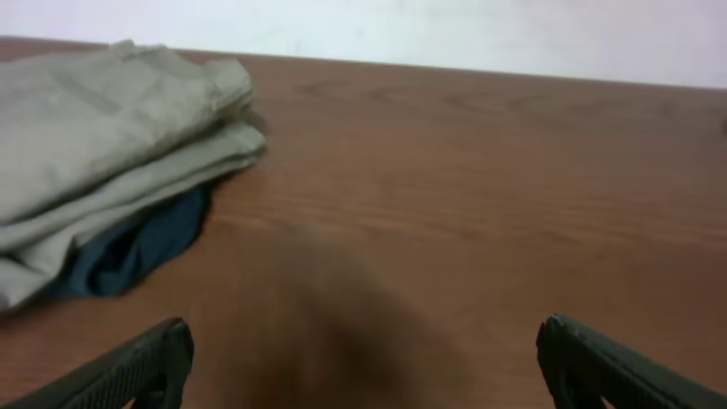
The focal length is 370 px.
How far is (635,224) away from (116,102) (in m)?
0.489

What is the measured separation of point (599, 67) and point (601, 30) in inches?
2.43

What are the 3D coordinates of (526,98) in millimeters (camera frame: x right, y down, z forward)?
(233, -155, 534)

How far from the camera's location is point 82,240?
0.767ft

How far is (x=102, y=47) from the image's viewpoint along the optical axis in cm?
54.5

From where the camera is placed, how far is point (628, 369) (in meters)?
0.068

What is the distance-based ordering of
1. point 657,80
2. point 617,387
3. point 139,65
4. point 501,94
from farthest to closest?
1. point 657,80
2. point 501,94
3. point 139,65
4. point 617,387

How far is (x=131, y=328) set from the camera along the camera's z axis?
0.254 meters

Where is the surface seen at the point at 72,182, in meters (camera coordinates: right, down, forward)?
(-0.196, -0.015, 0.243)

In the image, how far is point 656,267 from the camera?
13.09 inches

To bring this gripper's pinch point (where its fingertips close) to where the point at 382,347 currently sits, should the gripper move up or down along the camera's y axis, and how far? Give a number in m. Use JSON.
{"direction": "down", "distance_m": 0.067}

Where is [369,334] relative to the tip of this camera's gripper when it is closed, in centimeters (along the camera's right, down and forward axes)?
(0.3, 6.0, 17.1)

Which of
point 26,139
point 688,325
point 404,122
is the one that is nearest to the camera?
point 26,139

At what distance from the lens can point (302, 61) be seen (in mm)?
558

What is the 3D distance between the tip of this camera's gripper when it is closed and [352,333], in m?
0.180

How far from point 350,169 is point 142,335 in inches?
12.59

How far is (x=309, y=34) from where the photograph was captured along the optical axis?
546 millimetres

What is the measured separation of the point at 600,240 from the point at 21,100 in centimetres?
51.3

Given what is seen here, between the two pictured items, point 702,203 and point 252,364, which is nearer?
point 252,364

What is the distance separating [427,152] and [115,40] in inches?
19.95

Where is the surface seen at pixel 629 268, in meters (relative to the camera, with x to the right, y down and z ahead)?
(0.237, 0.057, 0.329)

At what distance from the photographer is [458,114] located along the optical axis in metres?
0.488

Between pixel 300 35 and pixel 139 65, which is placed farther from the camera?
pixel 300 35

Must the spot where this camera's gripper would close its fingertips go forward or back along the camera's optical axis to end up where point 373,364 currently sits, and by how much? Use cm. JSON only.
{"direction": "forward", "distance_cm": 15.6}

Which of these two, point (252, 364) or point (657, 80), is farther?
point (657, 80)

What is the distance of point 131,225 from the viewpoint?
0.855 ft

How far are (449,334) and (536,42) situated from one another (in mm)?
488
